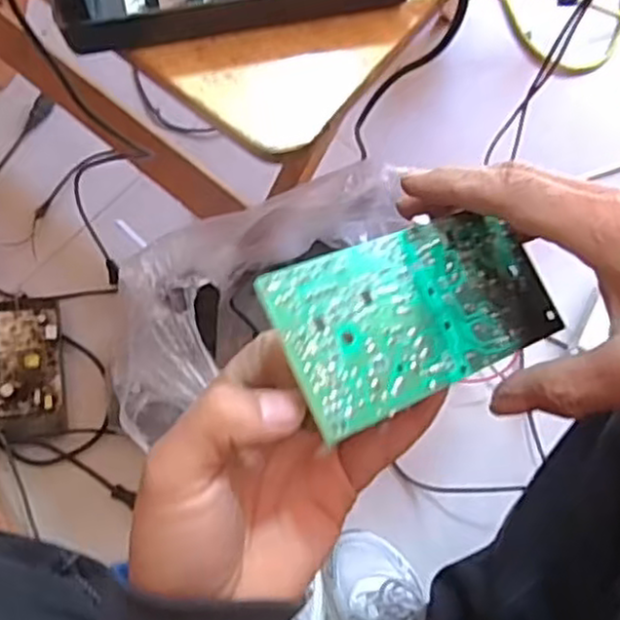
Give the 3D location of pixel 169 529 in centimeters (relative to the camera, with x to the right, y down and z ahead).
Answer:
(-5.3, 8.2, 26.3)

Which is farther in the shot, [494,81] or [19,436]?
[494,81]

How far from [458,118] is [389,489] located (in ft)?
1.815

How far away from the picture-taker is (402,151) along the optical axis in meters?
1.082

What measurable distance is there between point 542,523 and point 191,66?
0.445 metres

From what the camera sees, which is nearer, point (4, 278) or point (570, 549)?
point (570, 549)

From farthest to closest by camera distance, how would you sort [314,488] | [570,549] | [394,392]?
1. [570,549]
2. [314,488]
3. [394,392]

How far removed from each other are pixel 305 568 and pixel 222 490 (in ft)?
0.185

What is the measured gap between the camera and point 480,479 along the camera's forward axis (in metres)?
0.870

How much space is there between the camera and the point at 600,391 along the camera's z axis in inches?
10.89

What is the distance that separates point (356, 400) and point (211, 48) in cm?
20.7

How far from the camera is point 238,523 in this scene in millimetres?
278

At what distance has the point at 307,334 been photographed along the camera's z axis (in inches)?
10.71

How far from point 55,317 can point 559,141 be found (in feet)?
2.387

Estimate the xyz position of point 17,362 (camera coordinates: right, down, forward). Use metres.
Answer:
(-0.350, 0.063, 0.834)

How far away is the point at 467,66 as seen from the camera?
104.8 centimetres

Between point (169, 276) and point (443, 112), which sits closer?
point (169, 276)

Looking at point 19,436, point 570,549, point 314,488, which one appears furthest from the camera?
point 19,436

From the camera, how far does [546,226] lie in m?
0.284

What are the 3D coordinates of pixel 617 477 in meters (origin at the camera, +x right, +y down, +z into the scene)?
(0.217, 0.120, 0.532)

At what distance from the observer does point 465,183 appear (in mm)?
299

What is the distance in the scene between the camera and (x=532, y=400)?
11.78 inches

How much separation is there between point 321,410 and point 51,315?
670mm
